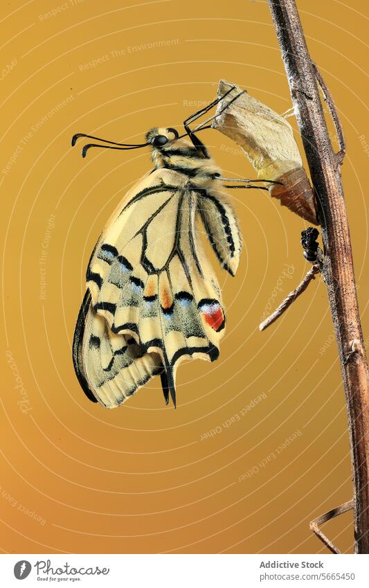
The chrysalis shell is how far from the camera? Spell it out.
fourteen centimetres
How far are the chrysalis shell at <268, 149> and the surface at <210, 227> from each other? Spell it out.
three centimetres
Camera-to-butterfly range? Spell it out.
seventeen centimetres
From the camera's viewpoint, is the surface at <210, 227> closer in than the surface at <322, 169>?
no
